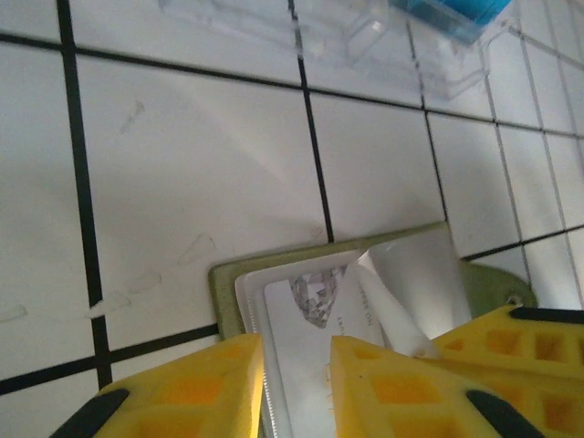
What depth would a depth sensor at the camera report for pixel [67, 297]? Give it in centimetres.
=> 10.6
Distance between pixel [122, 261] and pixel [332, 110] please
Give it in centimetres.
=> 12.3
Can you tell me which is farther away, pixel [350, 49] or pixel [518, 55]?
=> pixel [518, 55]
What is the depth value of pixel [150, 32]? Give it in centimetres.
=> 13.4
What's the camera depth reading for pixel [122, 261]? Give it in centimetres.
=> 11.6
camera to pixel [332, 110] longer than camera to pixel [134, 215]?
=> Yes
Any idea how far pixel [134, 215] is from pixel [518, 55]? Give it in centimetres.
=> 39.0
